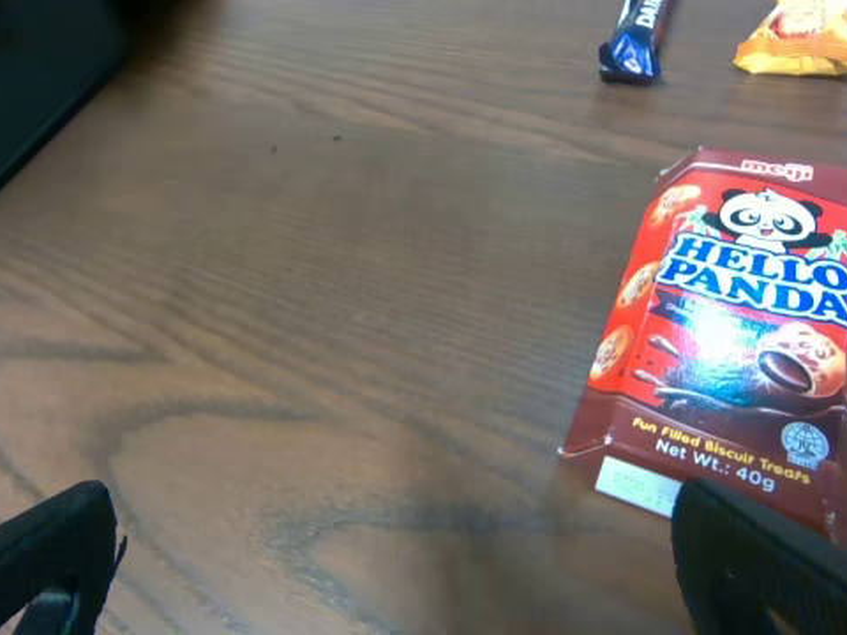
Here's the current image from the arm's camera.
If each half of the frame held a separate inventory, which half's inventory, right or left, would be missing the yellow snack pack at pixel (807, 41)?
left
Would a gripper nudging the yellow snack pack straight to the image's vertical midline push it right or left?
left
